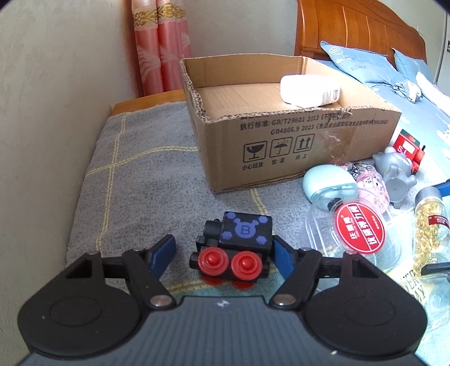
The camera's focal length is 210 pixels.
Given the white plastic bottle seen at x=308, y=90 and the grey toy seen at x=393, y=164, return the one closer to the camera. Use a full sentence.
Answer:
Depth-wise, of the white plastic bottle seen at x=308, y=90 and the grey toy seen at x=393, y=164, the nearer is the grey toy.
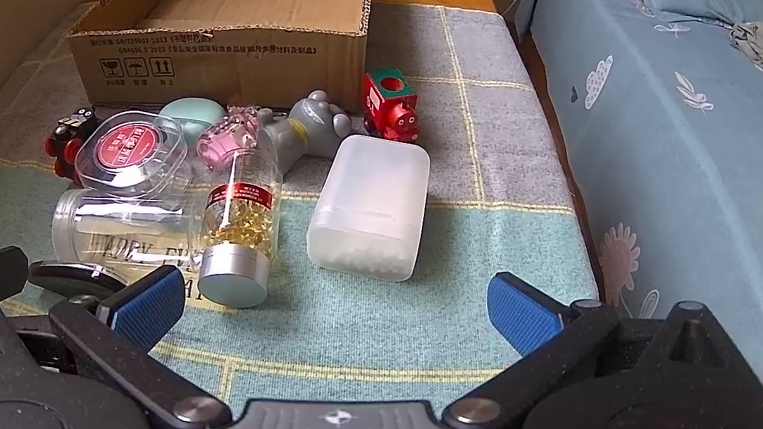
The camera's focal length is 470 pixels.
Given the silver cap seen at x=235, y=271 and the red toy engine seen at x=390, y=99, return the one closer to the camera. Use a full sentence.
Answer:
Depth-wise, of the silver cap seen at x=235, y=271 and the red toy engine seen at x=390, y=99, the nearer is the silver cap.
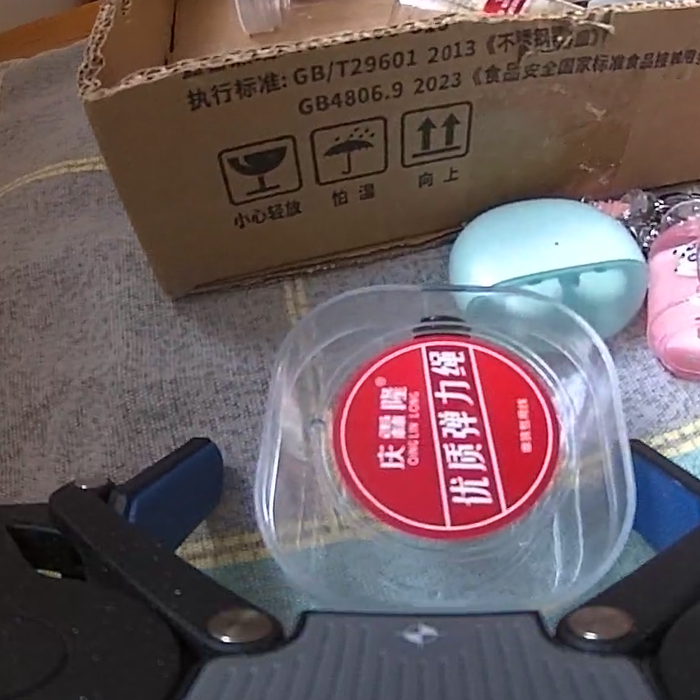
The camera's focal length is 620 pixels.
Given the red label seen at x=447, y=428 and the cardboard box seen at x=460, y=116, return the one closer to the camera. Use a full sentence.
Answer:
Depth-wise, of the red label seen at x=447, y=428 and the cardboard box seen at x=460, y=116, the nearer is the red label.
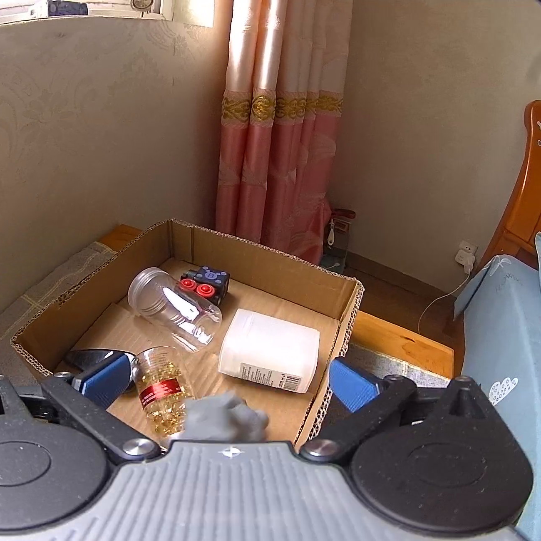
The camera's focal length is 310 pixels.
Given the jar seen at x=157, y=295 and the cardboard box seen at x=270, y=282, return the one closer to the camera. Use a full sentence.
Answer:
Depth-wise, of the jar seen at x=157, y=295 and the cardboard box seen at x=270, y=282, the nearer is the jar.
